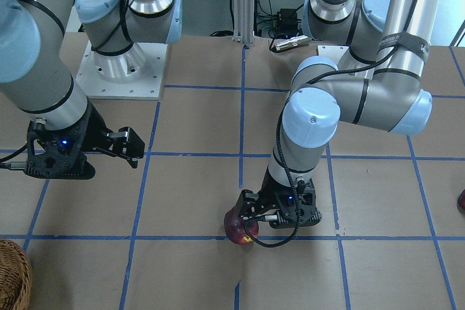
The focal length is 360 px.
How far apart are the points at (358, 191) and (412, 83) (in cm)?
42.4
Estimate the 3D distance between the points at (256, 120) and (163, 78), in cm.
32.5
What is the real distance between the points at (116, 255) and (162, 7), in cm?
61.0
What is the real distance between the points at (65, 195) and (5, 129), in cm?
29.6
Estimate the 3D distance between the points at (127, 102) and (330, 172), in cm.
62.4
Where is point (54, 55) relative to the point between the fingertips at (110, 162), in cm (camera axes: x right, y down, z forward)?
4.3, -10.6, -23.8
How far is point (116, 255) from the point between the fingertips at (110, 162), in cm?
27.6
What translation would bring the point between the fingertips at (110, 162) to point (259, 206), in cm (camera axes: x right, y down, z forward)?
26.6, 8.1, 3.9
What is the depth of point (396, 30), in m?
0.556
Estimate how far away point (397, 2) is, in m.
0.566
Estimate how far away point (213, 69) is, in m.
1.128
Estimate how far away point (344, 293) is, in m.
0.799
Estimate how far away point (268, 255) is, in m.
0.837
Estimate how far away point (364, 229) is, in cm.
88.0
